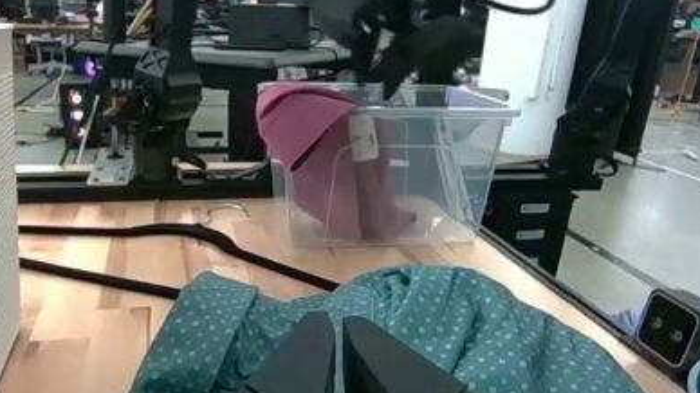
Relative to the camera, the point at x=130, y=101 sits at a depth of 67.8 centimeters.
Seen from the camera, the point at x=388, y=363 lies at a depth of 8.4 centimeters.
The range from the camera to the point at x=370, y=381 is 8.3 centimeters.
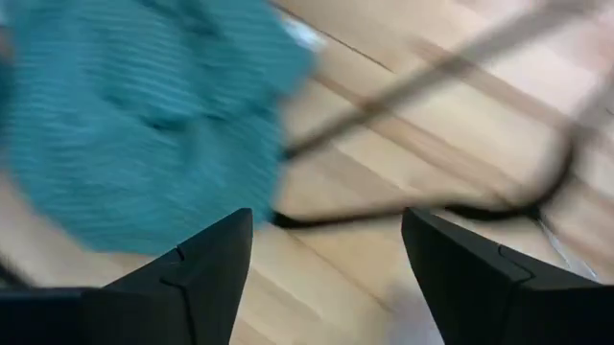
Relative to the camera, the point at x=173, y=78 sits at a depth of 29.1 centimeters.
Seen from the camera, the point at x=531, y=83 lies at a depth of 27.4 centimeters.
The range from the camera to the point at x=51, y=170 is 29.1 centimeters.
